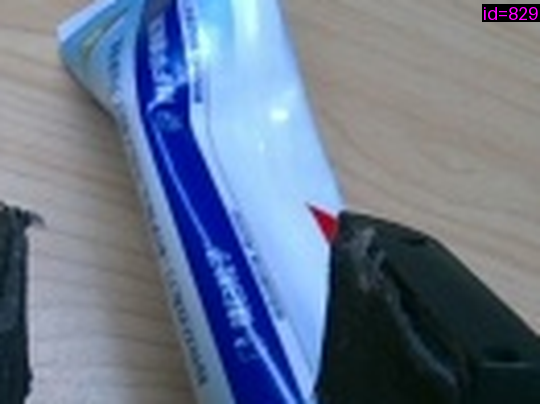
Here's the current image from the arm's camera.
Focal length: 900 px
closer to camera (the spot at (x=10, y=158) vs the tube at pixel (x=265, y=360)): The tube at pixel (x=265, y=360).
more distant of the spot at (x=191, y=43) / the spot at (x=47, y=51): The spot at (x=47, y=51).
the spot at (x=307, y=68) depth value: 24 centimetres.
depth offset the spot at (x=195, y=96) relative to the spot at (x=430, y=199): -5 centimetres.
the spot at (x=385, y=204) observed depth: 22 centimetres.
